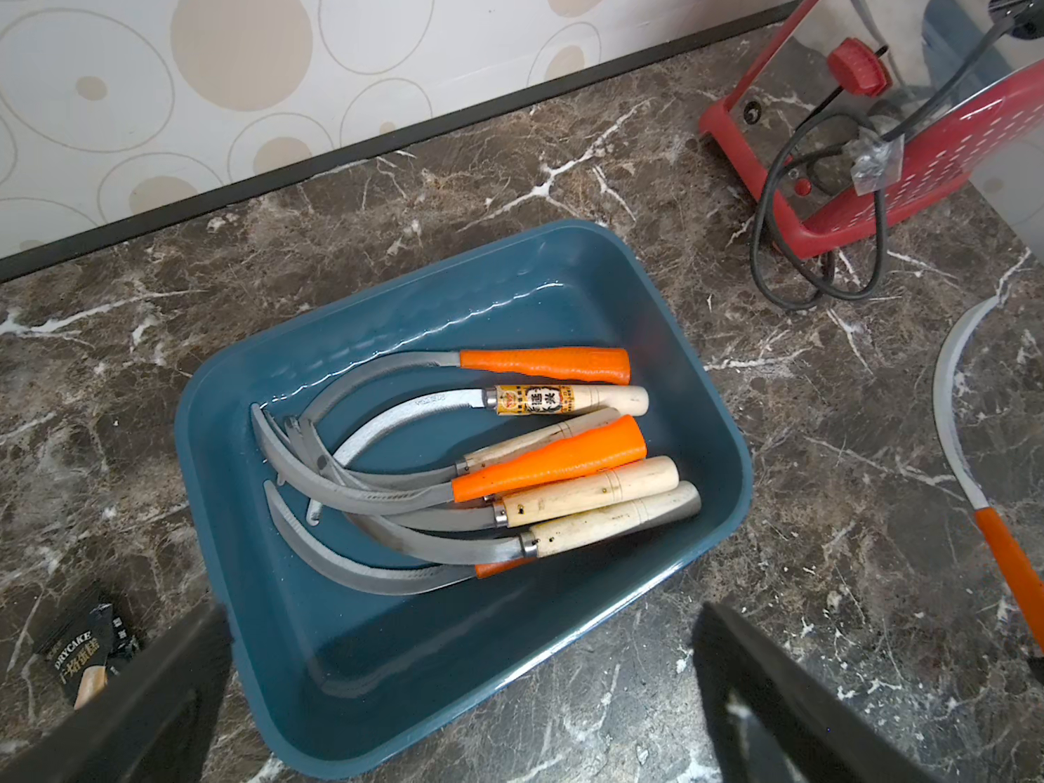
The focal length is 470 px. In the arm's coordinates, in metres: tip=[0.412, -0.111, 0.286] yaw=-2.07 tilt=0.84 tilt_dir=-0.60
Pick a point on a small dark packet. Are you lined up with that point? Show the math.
Small dark packet: pixel (92, 640)
Spot straight below the gripper: (423, 575)
Offset right in the picture ≈ -0.207 m
Offset up in the picture ≈ -0.034 m
Picture right, in the arm's axes = (cos(yaw), sin(yaw)) = (cos(-2.07), sin(-2.07)) = (-0.479, -0.878)
Picture up, in the arm's axes = (-sin(yaw), cos(yaw)) = (0.878, -0.479)
Move = offset right * picture right + offset up * picture up = -0.207 * (-0.479, -0.878) + (-0.034) * (0.878, -0.479) = (0.069, 0.198) m
New position = tip + move = (0.412, -0.111) + (0.069, 0.198) = (0.481, 0.087) m
Distance to move = sqrt(0.069^2 + 0.198^2) = 0.210 m
Lined up (within 0.02 m)? 0.210 >= 0.02, so no
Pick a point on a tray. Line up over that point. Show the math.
Tray: pixel (359, 670)
Spot straight below the gripper: (423, 575)
Offset right in the picture ≈ -0.042 m
Offset up in the picture ≈ -0.055 m
Picture right, in the arm's axes = (cos(yaw), sin(yaw)) = (cos(-2.07), sin(-2.07)) = (-0.479, -0.878)
Picture up, in the arm's axes = (-sin(yaw), cos(yaw)) = (0.878, -0.479)
Move = offset right * picture right + offset up * picture up = -0.042 * (-0.479, -0.878) + (-0.055) * (0.878, -0.479) = (-0.028, 0.063) m
New position = tip + move = (0.412, -0.111) + (-0.028, 0.063) = (0.384, -0.048) m
Distance to move = sqrt((-0.028)^2 + 0.063^2) = 0.069 m
Lined up to begin with (within 0.02 m)? 0.069 >= 0.02, so no
